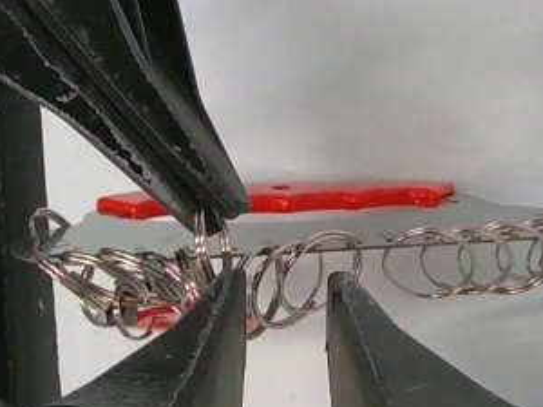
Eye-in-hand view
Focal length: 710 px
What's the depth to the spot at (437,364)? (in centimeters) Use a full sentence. The spot at (437,364) appears at a camera distance of 9.3 centimeters.
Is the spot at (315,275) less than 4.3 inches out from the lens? No.
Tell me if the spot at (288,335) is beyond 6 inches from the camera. Yes.
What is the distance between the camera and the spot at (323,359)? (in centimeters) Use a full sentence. From the viewpoint of this photo, the spot at (323,359) is 24.4 centimeters away.
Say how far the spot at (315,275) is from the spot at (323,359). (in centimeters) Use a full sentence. A string stretched from the spot at (315,275) to the spot at (323,359) would measure 2.9 centimeters.
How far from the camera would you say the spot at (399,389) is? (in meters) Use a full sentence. The distance between the lens and the spot at (399,389) is 0.084 meters.
